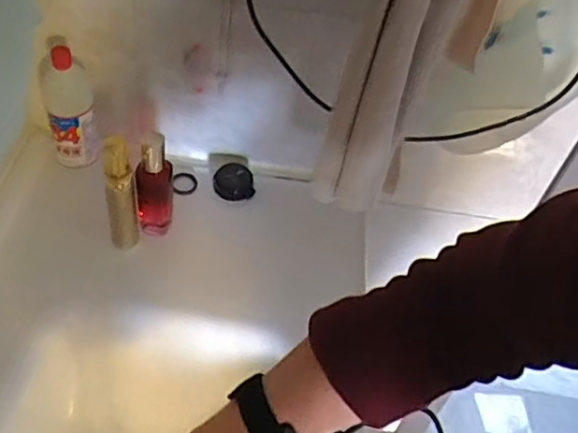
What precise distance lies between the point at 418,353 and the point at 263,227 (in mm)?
486

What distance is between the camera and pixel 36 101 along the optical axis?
31.63 inches

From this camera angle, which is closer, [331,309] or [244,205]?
[331,309]

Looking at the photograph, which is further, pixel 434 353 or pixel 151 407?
pixel 151 407

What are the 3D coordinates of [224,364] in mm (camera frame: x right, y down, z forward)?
(-77, 174, 724)

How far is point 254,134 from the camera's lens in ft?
2.757

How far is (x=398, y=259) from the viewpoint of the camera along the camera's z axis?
0.983 metres

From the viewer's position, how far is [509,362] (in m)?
0.383

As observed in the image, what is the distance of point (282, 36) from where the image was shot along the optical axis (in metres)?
0.719

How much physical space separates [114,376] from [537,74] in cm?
61.7

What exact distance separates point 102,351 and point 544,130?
616 mm

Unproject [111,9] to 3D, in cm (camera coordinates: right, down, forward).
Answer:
(-21.8, -25.5, 71.8)

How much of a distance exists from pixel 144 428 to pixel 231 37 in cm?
49.0

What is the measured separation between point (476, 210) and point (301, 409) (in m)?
0.572

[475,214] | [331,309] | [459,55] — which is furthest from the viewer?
[475,214]

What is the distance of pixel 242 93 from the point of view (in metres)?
0.791

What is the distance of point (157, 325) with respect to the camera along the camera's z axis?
71.4 centimetres

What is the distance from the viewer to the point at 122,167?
2.241 ft

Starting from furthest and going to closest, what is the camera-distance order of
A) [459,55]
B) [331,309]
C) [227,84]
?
[227,84], [459,55], [331,309]

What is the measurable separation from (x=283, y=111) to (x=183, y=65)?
0.147 metres

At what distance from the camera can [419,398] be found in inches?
16.46

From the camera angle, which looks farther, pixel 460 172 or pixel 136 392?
pixel 460 172

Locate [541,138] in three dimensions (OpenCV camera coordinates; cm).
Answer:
(31.8, -10.0, 81.0)
